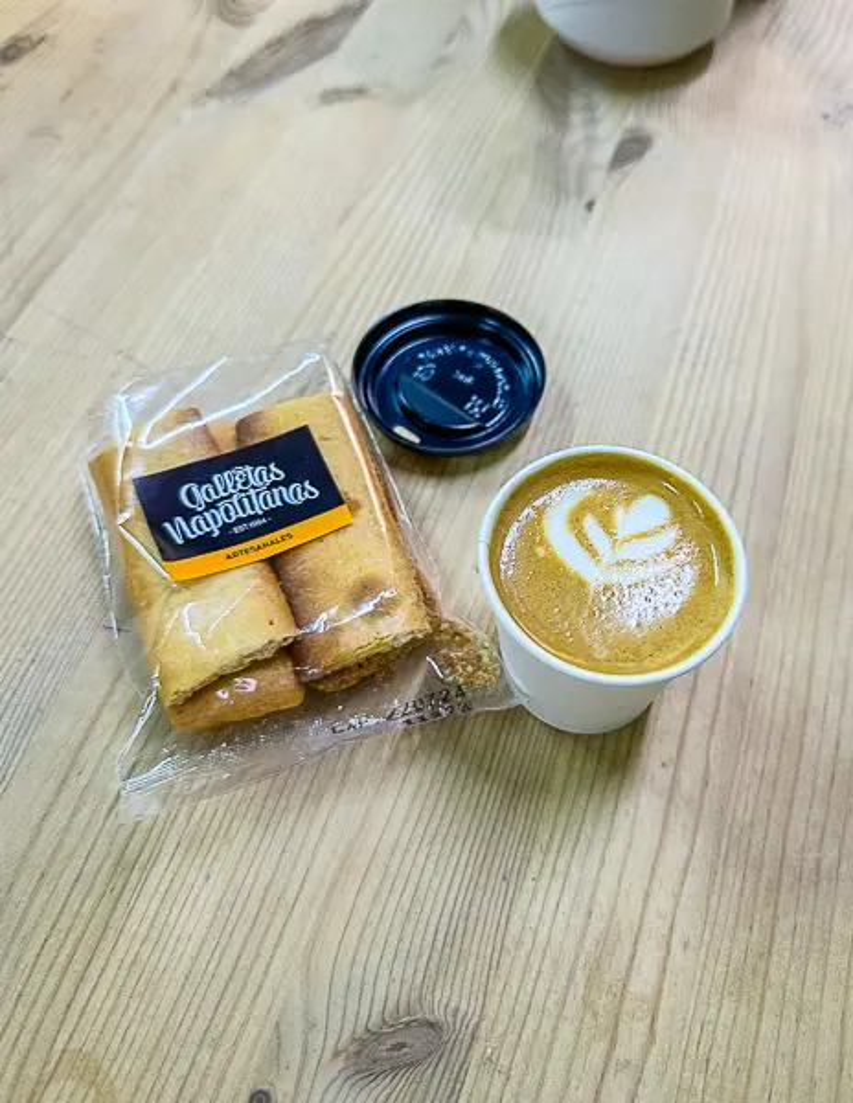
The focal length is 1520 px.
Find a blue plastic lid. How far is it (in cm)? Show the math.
Position in the image: (449, 375)
Edges: (353, 375), (543, 377)
Span in pixels = √((543 − 353)² + (377 − 375)²) = 190 px
Physical span ≈ 7.6 cm
Distance from the camera = focal length × physical span ÷ span in pixels = 1520 × 7.6 ÷ 190 = 60.8 cm
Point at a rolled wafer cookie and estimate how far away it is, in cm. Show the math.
Position in the image: (190, 607)
Edges: (135, 442), (234, 717)
Span in pixels = √((234 − 135)² + (717 − 442)²) = 292 px
Physical span ≈ 10.3 cm
Distance from the camera = focal length × physical span ÷ span in pixels = 1520 × 10.3 ÷ 292 = 53.6 cm
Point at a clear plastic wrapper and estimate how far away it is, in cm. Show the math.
Position in the image: (263, 578)
Edges: (193, 372), (322, 750)
Span in pixels = √((322 − 193)² + (750 − 372)²) = 399 px
Physical span ≈ 14.3 cm
Distance from the camera = focal length × physical span ÷ span in pixels = 1520 × 14.3 ÷ 399 = 54.5 cm
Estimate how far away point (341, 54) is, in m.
0.723
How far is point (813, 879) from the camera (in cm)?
51.8
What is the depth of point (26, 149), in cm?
67.4
